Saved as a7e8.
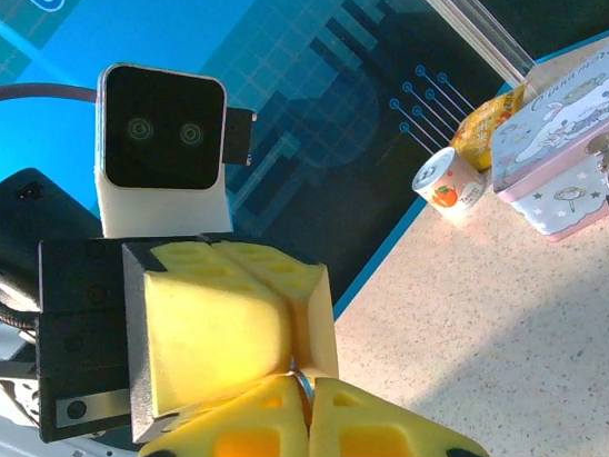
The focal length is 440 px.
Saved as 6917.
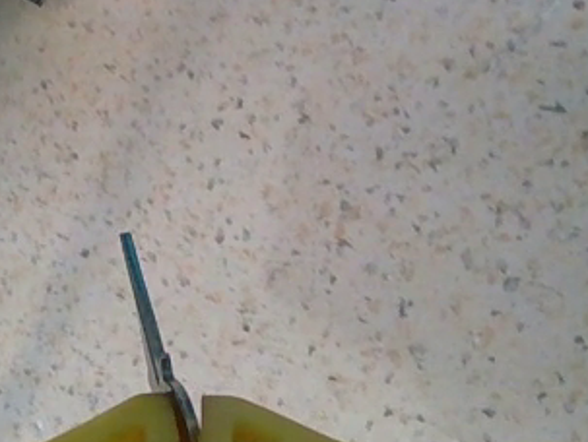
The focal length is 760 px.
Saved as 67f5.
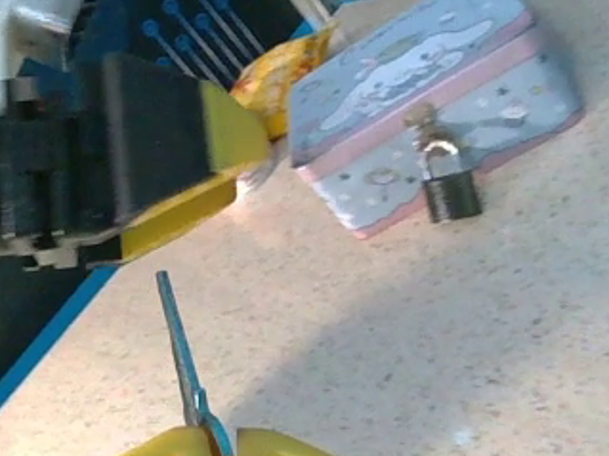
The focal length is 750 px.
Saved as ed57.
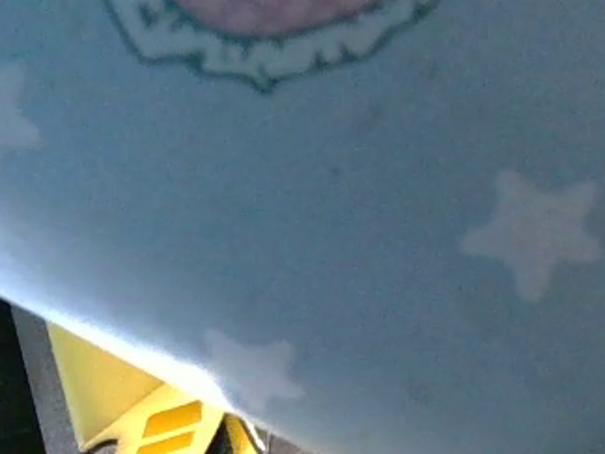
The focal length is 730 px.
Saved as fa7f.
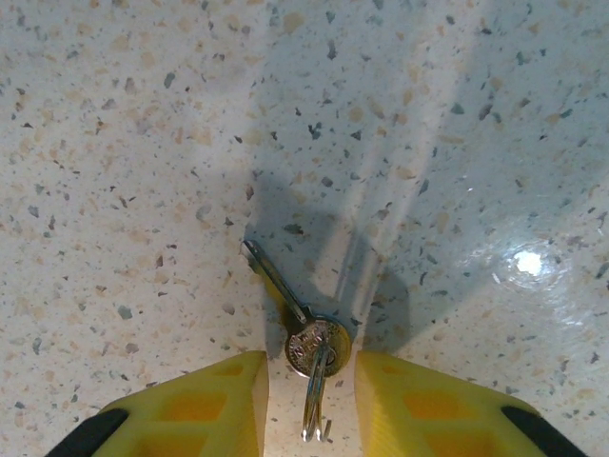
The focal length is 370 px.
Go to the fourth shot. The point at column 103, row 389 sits 0.11 meters from the camera.
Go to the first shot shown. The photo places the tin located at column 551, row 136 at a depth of 0.38 meters.
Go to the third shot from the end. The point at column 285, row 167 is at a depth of 0.68 meters.
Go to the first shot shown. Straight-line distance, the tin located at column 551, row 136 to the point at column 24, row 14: 0.70 meters.
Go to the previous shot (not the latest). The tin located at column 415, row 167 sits 0.04 meters from the camera.
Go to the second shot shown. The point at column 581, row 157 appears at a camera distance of 0.16 meters.
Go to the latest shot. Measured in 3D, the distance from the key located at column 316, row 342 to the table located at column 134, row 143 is 0.06 meters.
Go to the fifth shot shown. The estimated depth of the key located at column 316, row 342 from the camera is 0.09 meters.
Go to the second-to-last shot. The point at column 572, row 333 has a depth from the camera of 0.04 meters.
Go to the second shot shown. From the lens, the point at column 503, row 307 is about 0.17 meters away.
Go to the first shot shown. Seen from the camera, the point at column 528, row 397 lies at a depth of 0.31 meters.
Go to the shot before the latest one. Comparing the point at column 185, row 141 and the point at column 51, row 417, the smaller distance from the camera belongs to the point at column 185, row 141.
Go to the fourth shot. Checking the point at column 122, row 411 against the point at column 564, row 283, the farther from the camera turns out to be the point at column 122, row 411.
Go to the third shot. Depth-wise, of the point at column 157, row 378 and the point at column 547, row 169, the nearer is the point at column 547, row 169.
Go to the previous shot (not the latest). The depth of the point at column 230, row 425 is 0.15 meters.
